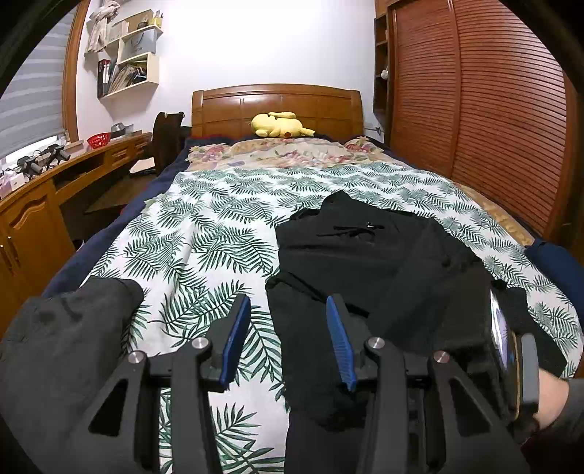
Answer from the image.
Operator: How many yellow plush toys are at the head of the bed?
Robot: One
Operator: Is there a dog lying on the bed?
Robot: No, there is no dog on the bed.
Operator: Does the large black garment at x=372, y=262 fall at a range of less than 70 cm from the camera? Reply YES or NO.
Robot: YES
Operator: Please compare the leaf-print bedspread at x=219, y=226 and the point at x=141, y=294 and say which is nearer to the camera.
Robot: point at x=141, y=294
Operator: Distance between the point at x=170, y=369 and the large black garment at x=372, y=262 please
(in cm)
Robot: 38.9
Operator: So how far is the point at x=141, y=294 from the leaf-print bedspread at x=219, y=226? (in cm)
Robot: 27.1
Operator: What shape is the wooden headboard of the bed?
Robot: It is a wide rectangle with rounded upper corners.
